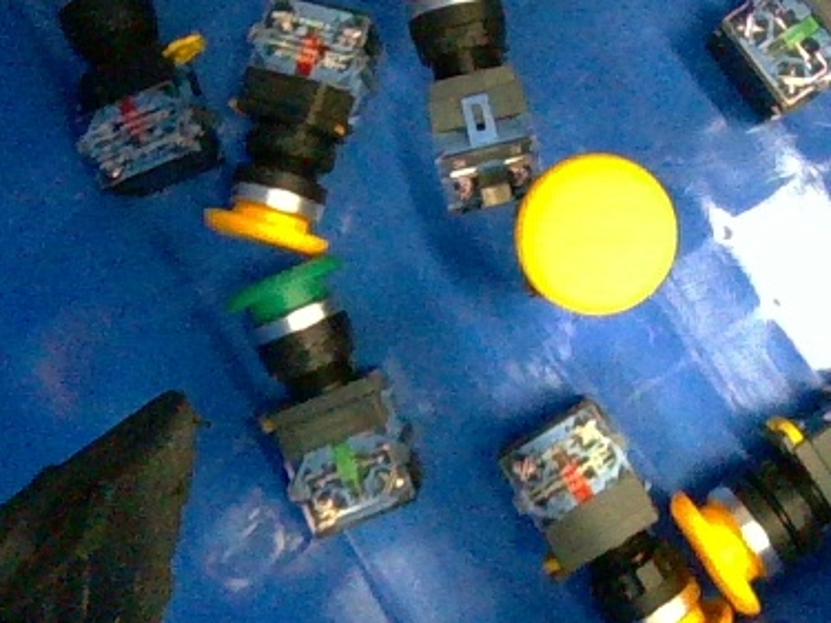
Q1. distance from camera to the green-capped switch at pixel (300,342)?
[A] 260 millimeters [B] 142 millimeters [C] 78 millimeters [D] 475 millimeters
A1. A

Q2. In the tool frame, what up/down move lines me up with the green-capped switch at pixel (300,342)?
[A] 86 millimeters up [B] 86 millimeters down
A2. B

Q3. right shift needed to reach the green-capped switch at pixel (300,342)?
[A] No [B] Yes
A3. A

